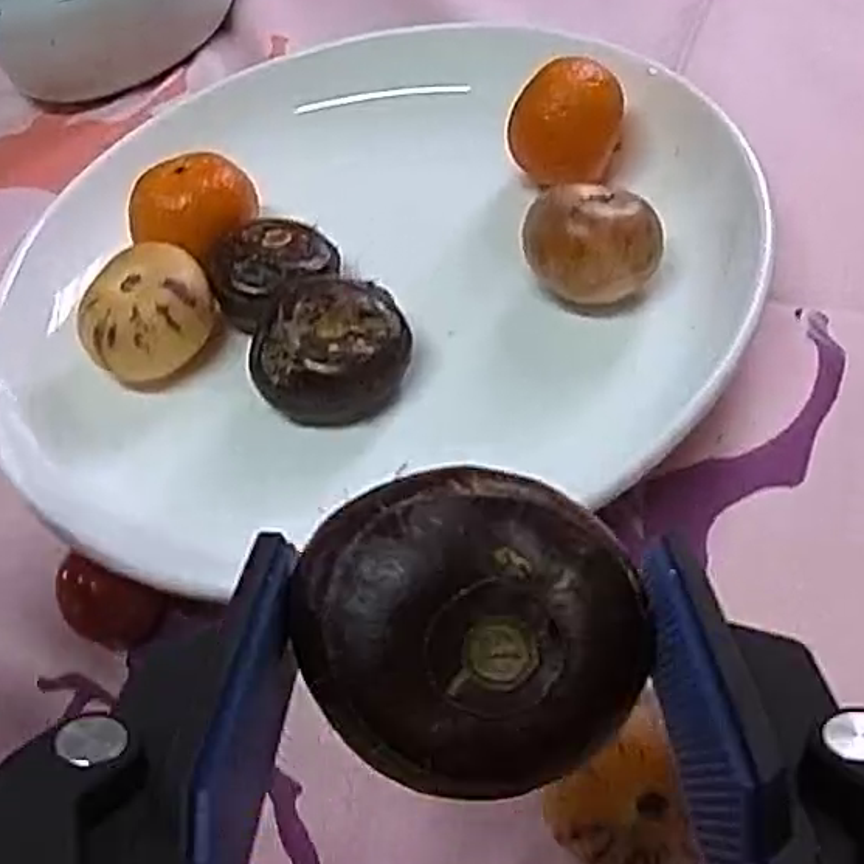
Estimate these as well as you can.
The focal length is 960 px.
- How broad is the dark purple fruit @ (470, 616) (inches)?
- 1.5 in
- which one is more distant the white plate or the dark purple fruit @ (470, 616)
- the white plate
